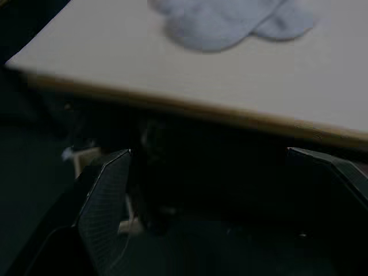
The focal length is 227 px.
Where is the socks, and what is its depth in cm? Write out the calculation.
Position in the image: (230, 21)
Endpoints: (164, 26), (313, 26)
Size in the image = 313 − 164 = 149 px
Actual size ≈ 16.9 cm
Distance from the camera = focal length × actual size ÷ size in the image = 227 × 16.9 ÷ 149 = 25.7 cm
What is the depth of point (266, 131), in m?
0.194
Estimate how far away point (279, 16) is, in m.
0.255
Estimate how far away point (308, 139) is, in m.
0.187
